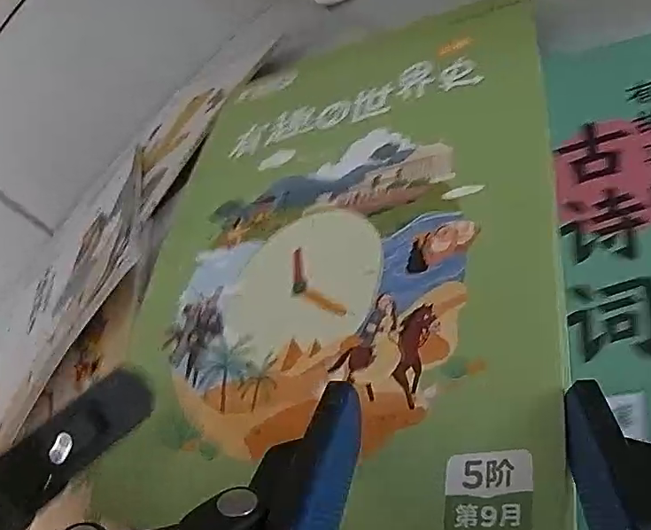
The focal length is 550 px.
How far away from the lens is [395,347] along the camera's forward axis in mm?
146

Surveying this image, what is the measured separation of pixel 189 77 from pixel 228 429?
0.38 m

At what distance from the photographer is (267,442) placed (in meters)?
0.15

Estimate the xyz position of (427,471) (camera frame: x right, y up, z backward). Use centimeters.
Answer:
(2.3, -4.9, -12.2)

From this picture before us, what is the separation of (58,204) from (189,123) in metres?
0.23

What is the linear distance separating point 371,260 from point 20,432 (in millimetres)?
227

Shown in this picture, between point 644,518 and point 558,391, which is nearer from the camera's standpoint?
point 644,518

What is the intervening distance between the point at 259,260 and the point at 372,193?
4.8 centimetres

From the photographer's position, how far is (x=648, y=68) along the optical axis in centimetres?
15.5

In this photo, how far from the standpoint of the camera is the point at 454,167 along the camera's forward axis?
169 mm

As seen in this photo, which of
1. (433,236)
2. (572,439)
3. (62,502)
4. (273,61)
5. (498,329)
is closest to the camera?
(572,439)

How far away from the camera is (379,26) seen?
0.967ft

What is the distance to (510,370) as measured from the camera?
0.12 metres

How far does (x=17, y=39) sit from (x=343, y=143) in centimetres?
36.8

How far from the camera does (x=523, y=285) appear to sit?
5.26 inches

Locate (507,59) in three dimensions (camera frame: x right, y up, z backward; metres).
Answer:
(0.065, 0.077, -0.185)

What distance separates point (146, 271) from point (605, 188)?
0.20 m

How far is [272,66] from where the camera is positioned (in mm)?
348

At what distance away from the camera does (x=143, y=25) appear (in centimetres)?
42.3

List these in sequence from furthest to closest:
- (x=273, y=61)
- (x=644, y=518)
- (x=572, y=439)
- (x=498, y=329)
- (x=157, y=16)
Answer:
(x=157, y=16) → (x=273, y=61) → (x=498, y=329) → (x=572, y=439) → (x=644, y=518)

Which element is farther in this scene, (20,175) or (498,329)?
(20,175)

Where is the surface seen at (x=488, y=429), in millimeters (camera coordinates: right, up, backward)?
(37, -39, -119)

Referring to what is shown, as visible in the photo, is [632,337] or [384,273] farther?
[384,273]
